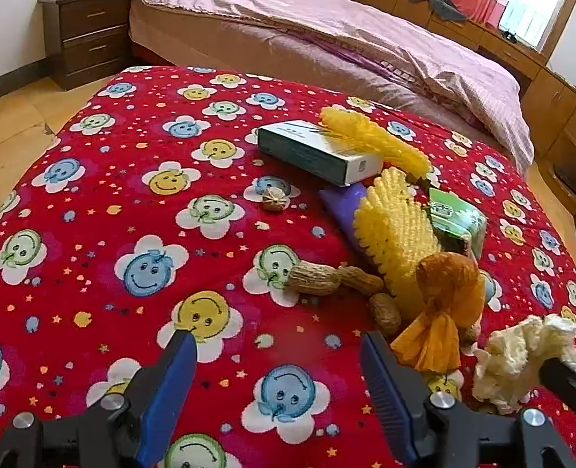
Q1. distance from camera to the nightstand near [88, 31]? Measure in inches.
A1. About 46 inches.

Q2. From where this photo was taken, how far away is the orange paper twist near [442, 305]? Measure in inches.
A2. About 6 inches.

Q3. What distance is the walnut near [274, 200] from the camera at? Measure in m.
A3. About 0.21 meters.

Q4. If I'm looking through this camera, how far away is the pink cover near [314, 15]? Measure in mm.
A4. About 1034 millimeters.

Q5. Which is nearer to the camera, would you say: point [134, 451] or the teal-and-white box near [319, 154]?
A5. Point [134, 451].

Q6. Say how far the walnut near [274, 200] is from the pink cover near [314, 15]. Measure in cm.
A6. About 115 centimeters.

